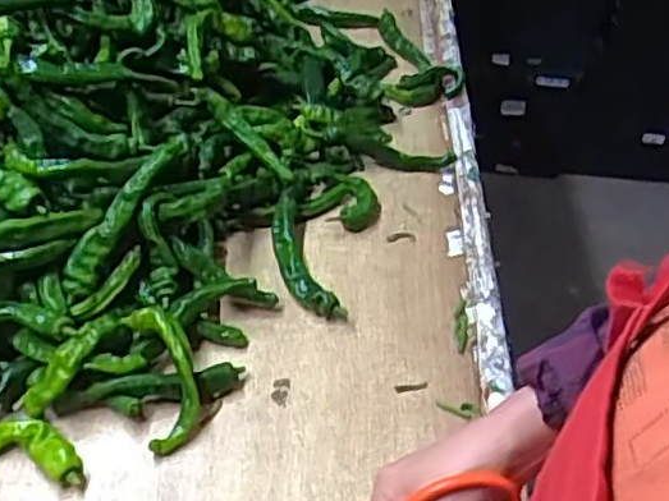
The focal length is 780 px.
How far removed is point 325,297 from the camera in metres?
0.71

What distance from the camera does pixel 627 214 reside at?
2.17 metres

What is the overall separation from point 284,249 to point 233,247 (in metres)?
0.06

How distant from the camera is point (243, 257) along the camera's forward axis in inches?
30.74

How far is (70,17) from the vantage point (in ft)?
2.44

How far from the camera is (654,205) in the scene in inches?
85.22

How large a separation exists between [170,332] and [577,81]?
5.398ft

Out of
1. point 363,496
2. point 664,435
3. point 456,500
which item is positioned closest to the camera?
point 664,435

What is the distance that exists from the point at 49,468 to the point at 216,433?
126mm

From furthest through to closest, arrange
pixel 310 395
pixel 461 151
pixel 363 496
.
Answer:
pixel 461 151 → pixel 310 395 → pixel 363 496

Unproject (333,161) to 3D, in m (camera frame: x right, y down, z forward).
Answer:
(-0.001, -0.098, 0.866)

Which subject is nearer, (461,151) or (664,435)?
(664,435)

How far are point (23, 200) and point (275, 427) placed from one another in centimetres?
27.3

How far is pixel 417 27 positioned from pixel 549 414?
0.77m

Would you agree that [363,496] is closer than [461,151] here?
Yes

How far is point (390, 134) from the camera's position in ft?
3.02

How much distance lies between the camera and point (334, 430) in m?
0.64

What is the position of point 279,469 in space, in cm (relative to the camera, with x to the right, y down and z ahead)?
(-4.3, 17.2, 61.5)

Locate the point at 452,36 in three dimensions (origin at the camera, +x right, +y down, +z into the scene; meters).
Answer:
(0.161, -0.293, 1.066)

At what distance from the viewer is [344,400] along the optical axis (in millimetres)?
662

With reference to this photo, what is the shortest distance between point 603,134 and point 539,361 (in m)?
1.78

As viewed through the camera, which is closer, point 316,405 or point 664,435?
point 664,435

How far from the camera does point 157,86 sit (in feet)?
2.51
